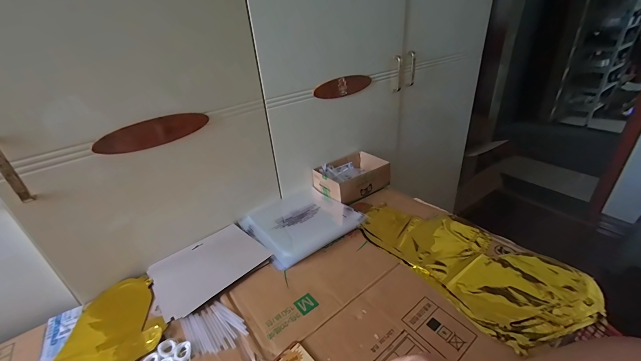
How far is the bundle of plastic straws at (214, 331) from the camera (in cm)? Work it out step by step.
Edges: (186, 340), (240, 317)
Actual size ~ 9.6 cm
Size in pixels = sqrt((240 - 186)**2 + (340 - 317)**2) = 59 px
Focal length ~ 280 px
Distance = focal length * actual size / size in pixels = 280 * 9.6 / 59 = 45.6 cm
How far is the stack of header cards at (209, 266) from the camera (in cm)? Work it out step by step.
Edges: (150, 312), (254, 239)
Actual size ~ 26.3 cm
Size in pixels = sqrt((254 - 150)**2 + (312 - 239)**2) = 127 px
Distance = focal length * actual size / size in pixels = 280 * 26.3 / 127 = 58.0 cm
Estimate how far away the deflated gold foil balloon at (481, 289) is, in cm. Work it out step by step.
Edges: (364, 214), (603, 318)
Actual size ~ 52.4 cm
Size in pixels = sqrt((603 - 364)**2 + (318 - 214)**2) = 261 px
Distance = focal length * actual size / size in pixels = 280 * 52.4 / 261 = 56.2 cm
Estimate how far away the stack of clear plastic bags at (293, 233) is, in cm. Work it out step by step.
Edges: (274, 266), (362, 214)
Actual size ~ 24.6 cm
Size in pixels = sqrt((362 - 274)**2 + (266 - 214)**2) = 102 px
Distance = focal length * actual size / size in pixels = 280 * 24.6 / 102 = 67.5 cm
